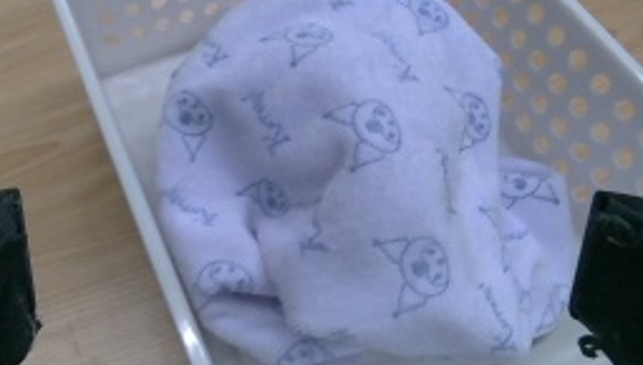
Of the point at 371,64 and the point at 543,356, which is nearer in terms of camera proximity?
the point at 371,64

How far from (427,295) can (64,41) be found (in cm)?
25.5

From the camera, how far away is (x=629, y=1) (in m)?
0.39

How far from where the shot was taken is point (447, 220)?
20.5 centimetres

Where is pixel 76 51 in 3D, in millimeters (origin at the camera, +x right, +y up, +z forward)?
(-97, 53, 208)

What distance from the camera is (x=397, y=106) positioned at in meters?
0.21

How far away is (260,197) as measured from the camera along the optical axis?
223 mm

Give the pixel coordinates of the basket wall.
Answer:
(127, 134)

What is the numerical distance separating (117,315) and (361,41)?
160 millimetres

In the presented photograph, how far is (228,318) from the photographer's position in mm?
207

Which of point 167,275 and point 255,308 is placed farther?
point 255,308

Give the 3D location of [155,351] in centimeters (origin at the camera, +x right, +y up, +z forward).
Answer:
(-7.4, -7.5, 23.4)

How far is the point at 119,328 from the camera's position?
9.31 inches

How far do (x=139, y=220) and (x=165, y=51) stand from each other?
0.16 m

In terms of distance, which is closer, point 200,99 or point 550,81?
point 200,99

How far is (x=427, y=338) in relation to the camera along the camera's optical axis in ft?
0.65

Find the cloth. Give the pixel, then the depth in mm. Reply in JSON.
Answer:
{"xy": [366, 187], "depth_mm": 194}

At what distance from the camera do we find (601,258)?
0.09 meters

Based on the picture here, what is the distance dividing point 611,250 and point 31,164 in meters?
0.27
